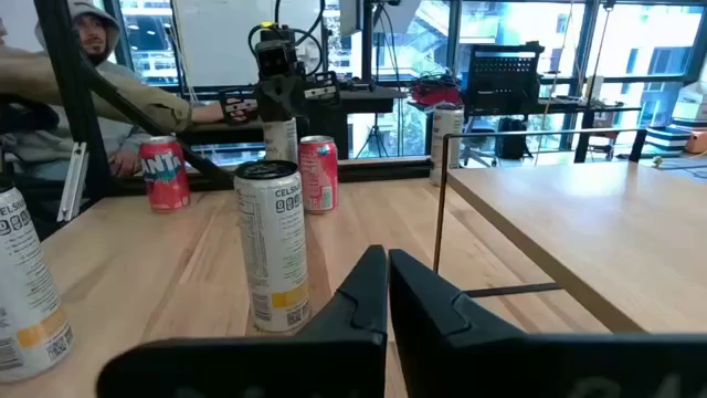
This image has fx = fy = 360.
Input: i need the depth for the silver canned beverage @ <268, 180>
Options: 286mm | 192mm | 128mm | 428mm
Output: 286mm
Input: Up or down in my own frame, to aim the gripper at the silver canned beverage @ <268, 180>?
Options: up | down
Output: down
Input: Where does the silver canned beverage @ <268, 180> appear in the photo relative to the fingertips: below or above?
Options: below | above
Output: above
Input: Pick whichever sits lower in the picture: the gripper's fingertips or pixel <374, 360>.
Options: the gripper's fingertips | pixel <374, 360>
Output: pixel <374, 360>
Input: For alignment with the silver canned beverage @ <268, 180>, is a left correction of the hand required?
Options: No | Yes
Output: Yes
